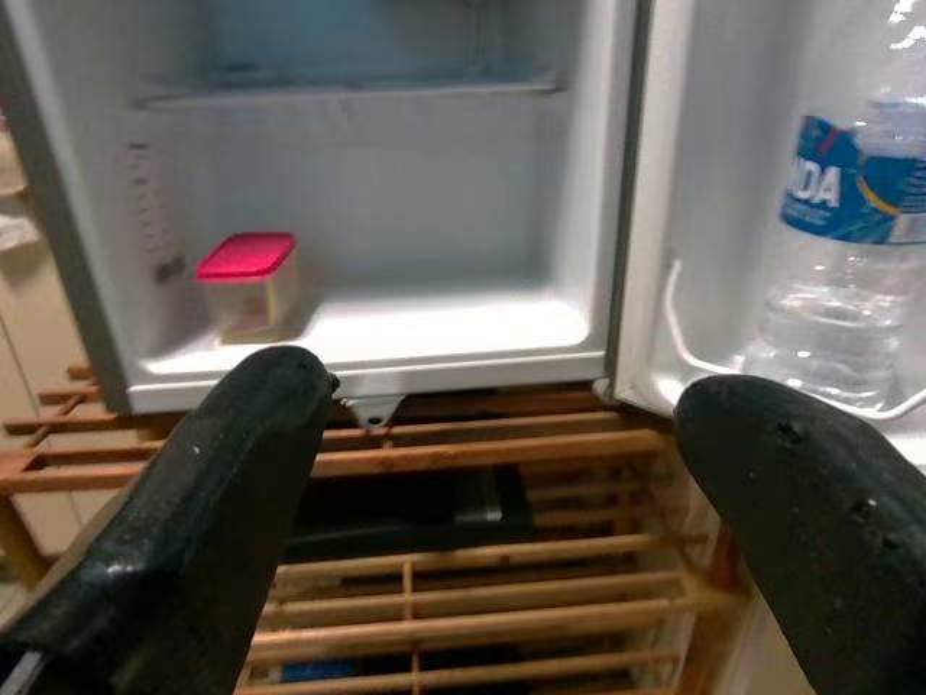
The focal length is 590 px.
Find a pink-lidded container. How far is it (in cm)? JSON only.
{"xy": [249, 275], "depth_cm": 45.0}
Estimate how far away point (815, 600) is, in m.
0.072
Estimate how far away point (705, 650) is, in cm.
57.4
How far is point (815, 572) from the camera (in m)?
0.071
